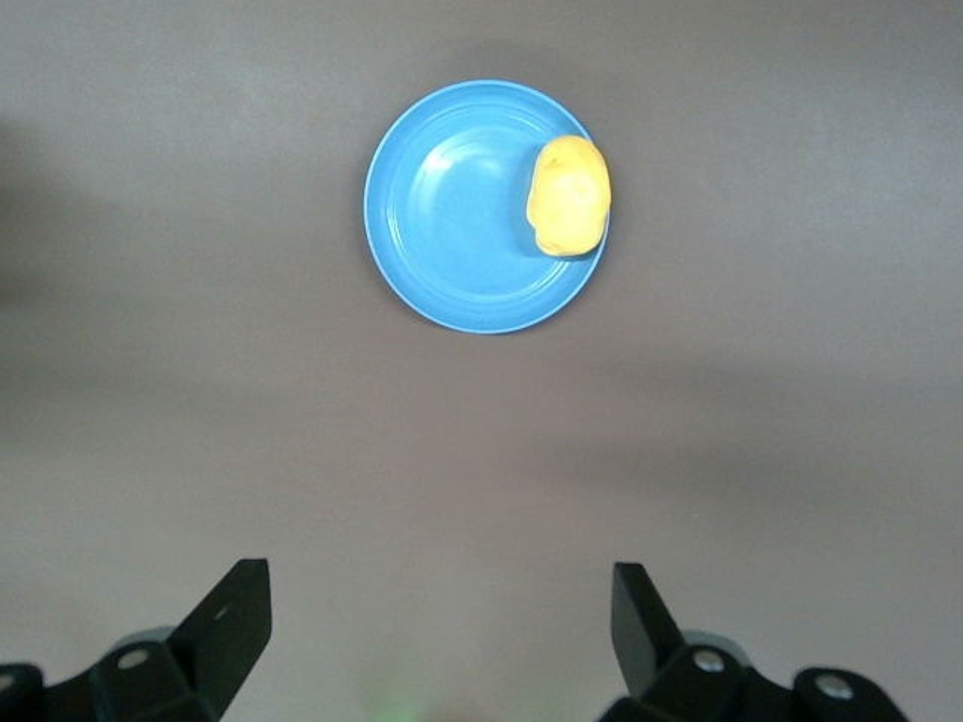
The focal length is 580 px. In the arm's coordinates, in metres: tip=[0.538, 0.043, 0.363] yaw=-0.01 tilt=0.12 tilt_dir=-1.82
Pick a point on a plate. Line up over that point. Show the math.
Plate: pixel (456, 251)
Spot straight below the gripper: (480, 335)
Offset right in the image ≈ -0.020 m
Offset up in the image ≈ 0.074 m
Image right, in the arm's axes = (cos(yaw), sin(yaw)) = (cos(-0.01), sin(-0.01)) = (1.000, -0.010)
Image up, in the arm's axes = (-sin(yaw), cos(yaw)) = (0.010, 1.000)
Move = offset right × image right + offset up × image up = -0.020 × (1.000, -0.010) + 0.074 × (0.010, 1.000) = (-0.019, 0.074) m
New position = tip + move = (0.538, 0.043) + (-0.019, 0.074) = (0.519, 0.117) m
Distance to move = √((-0.019)² + 0.074²) = 0.076 m
Lined up before the move (within 0.02 m)? 0.076 ≥ 0.02, so no
